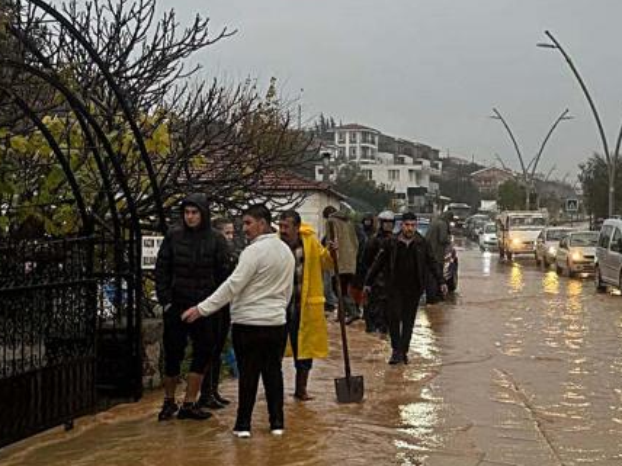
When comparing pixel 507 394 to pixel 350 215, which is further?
pixel 350 215

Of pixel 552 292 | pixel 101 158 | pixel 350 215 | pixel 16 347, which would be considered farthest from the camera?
pixel 552 292

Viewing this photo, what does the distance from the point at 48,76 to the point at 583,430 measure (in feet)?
16.7

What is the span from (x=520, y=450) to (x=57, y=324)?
3.69m

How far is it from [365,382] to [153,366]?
220 centimetres

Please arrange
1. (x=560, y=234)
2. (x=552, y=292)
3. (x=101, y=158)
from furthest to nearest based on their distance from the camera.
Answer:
(x=560, y=234) > (x=552, y=292) > (x=101, y=158)

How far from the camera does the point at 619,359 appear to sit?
43.0 ft

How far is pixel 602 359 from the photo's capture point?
13120 mm

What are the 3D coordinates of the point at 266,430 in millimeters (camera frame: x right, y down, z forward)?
(-349, 1582, 8727)

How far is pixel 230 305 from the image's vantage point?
8547 millimetres

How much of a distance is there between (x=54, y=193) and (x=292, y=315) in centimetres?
289

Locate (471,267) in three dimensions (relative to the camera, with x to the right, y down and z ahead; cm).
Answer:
(566, 124, 3774)

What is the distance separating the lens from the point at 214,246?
9002 mm

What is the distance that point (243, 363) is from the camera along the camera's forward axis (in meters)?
8.29

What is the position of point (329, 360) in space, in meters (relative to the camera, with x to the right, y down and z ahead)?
(0.23, 1.57, 13.28)

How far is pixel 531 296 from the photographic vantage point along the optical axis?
76.6 feet

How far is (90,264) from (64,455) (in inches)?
73.0

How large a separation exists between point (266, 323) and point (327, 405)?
2041 millimetres

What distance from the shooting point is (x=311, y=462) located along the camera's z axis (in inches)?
302

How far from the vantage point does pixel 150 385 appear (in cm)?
1065

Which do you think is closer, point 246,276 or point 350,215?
point 246,276

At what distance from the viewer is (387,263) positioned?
12595mm

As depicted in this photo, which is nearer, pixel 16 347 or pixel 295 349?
pixel 16 347
